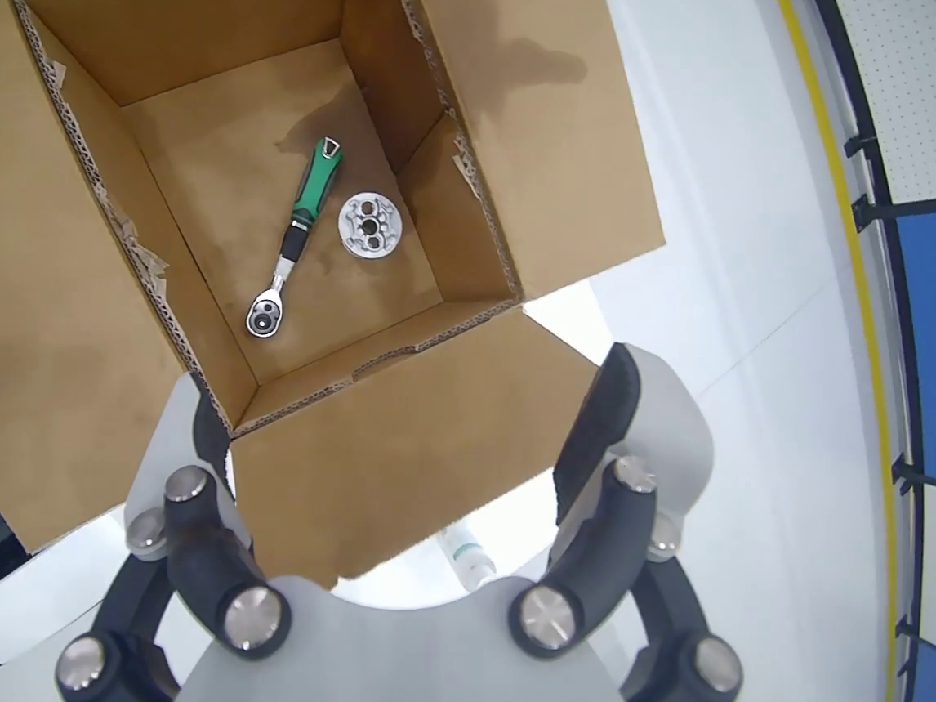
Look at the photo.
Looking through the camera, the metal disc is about 368 millimeters away.
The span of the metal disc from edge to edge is 60 millimeters.
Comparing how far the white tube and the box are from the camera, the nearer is the box.
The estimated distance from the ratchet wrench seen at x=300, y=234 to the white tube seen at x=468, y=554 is 365 millimeters.
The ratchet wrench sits 380 millimeters from the camera.
